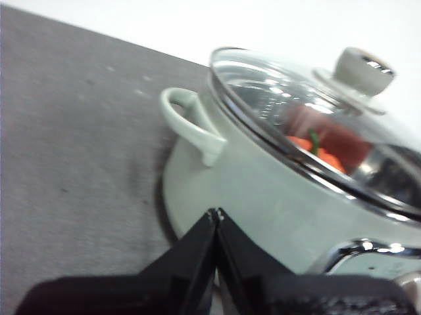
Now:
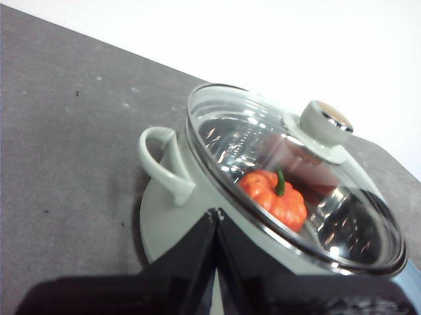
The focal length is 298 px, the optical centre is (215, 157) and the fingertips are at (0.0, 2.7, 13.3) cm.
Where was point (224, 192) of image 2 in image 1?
[263, 143]
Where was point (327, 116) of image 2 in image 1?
[367, 59]
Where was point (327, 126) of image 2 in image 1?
[368, 70]
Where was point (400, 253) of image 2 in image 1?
out of view
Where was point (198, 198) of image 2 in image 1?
[230, 155]
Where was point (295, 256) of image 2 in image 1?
[347, 203]
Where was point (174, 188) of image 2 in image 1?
[203, 143]
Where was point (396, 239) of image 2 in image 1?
out of view
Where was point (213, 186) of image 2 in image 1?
[249, 137]
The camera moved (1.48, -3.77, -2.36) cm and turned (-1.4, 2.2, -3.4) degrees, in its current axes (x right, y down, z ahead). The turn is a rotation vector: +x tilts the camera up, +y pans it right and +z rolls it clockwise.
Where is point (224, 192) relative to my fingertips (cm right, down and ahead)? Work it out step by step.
Match in image 1: (263, 143)
Lens distortion: small
Corrected for the turn = (263, 143) rotated by (1.4, -2.2, 3.4) degrees = (252, 138)
Parallax in y = 138 - 192 = -54 px
Pixels from centre = 138 - 157 = -19 px
Depth = (focal length * move down - pixels from centre * move ahead) / parallax = (298 * (-3.77) - (-19) * (-2.36)) / (-54) = (-1123.46 - 44.84) / (-54) = -1168.3 / (-54) = 21.6 cm
Right of the camera = (x - centre x) * depth / focal length = (224 - 215) * 21.6 / 298 = 0.7 cm
Down from the camera = (y - centre y) * depth / focal length = (192 - 157) * 21.6 / 298 = 2.5 cm
Offset = (right, down, depth) - fingertips = (0.7, 2.5, 21.6) - (0.0, 2.7, 13.3) = (0.7, -0.2, 8.3) cm
Between the fingers? no
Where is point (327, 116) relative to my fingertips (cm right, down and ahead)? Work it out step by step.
Match in image 1: (367, 59)
Lens distortion: small
Corrected for the turn = (367, 59) rotated by (1.4, -2.2, 3.4) degrees = (360, 62)
Parallax in y = 62 - 116 = -54 px
Pixels from centre = 62 - 157 = -95 px
Depth = (focal length * move down - pixels from centre * move ahead) / parallax = (298 * (-3.77) - (-95) * (-2.36)) / (-54) = (-1123.46 - 224.2) / (-54) = -1347.66 / (-54) = 25.0 cm
Right of the camera = (x - centre x) * depth / focal length = (327 - 215) * 25.0 / 298 = 9.4 cm
Down from the camera = (y - centre y) * depth / focal length = (116 - 157) * 25.0 / 298 = -3.4 cm
Offset = (right, down, depth) - fingertips = (9.4, -3.4, 25.0) - (0.0, 2.7, 13.3) = (9.4, -6.1, 11.7) cm
Between the fingers? no
